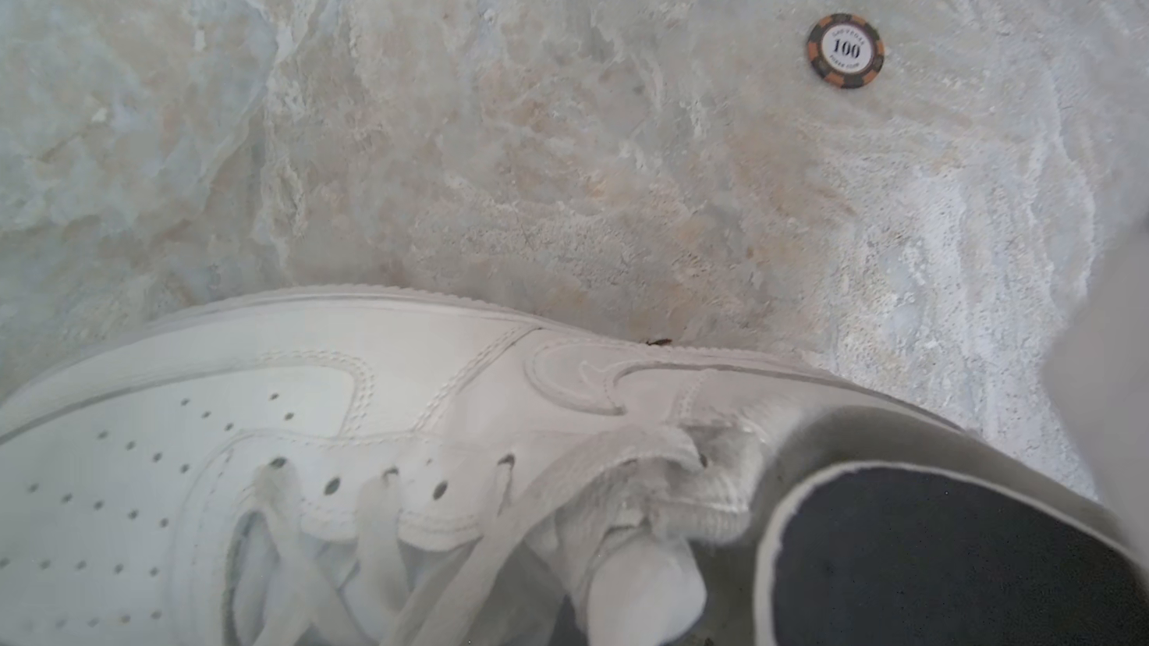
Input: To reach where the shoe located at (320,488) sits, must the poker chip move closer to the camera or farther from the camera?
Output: closer
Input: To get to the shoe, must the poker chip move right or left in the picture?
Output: left
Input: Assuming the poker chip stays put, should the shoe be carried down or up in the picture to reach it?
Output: up
